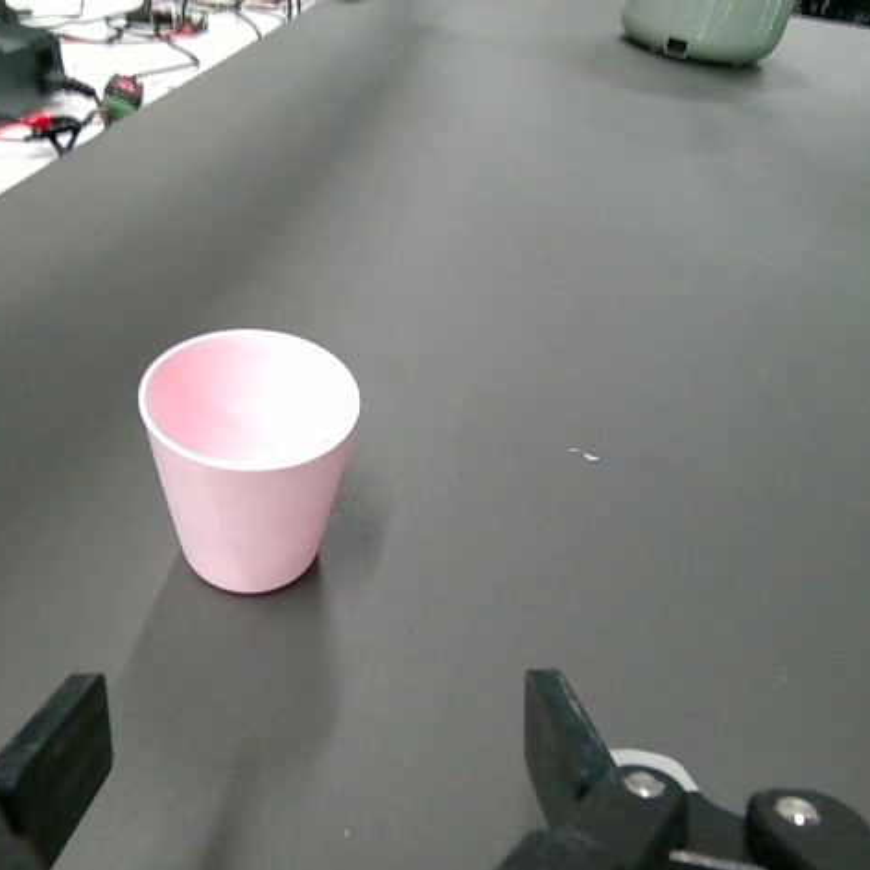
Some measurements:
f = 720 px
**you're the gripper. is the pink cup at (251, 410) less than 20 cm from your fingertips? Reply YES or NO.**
YES

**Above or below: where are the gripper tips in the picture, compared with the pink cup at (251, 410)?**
below

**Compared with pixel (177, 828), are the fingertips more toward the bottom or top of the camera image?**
top

